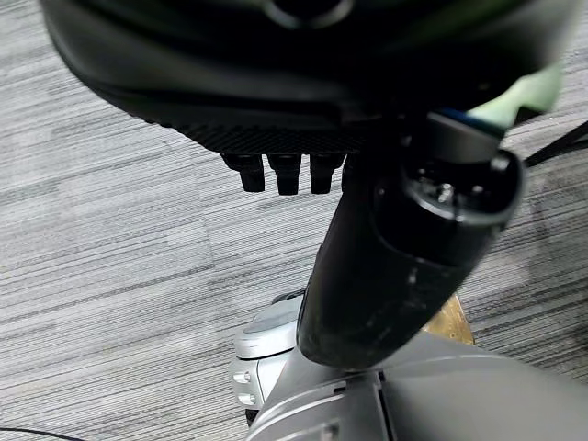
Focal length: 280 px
Which is farther away in this picture, pixel (341, 355) or pixel (91, 388)?
Answer: Pixel (91, 388).
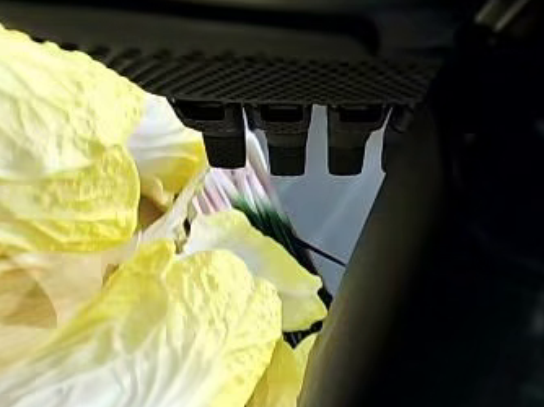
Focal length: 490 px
Which is farther away in this picture, pixel (399, 31) or pixel (61, 119)?
Answer: Pixel (61, 119).
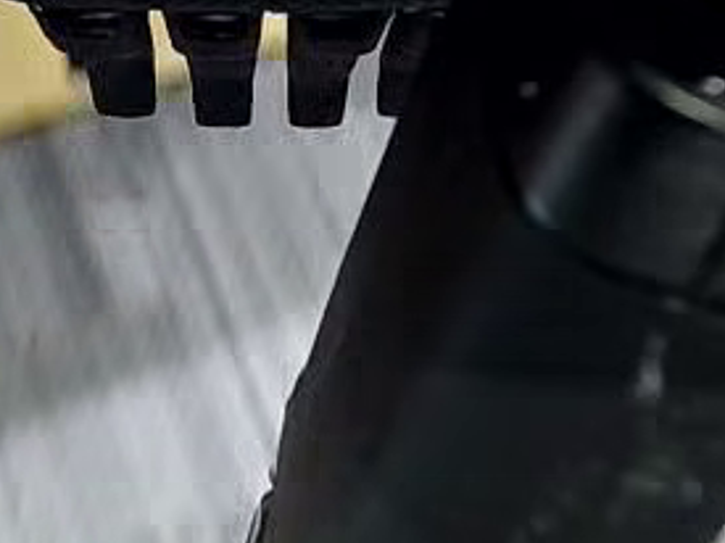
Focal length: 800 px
Which is farther away in this picture, pixel (246, 372) or pixel (325, 114)?
Answer: Pixel (246, 372).
